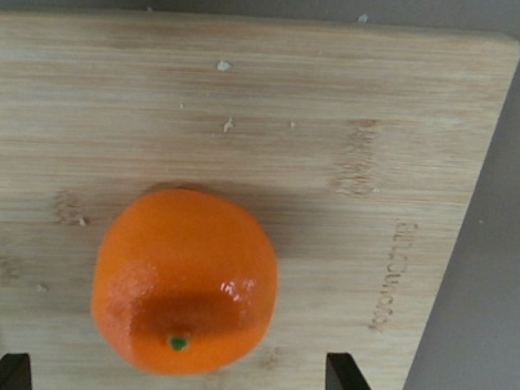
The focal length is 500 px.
Input: Guess how far the orange near (183,301) is from the lens. In millimeters, please.
Output: 177mm
Input: Can I get the width of the orange near (183,301) (millimeters)?
Output: 69mm
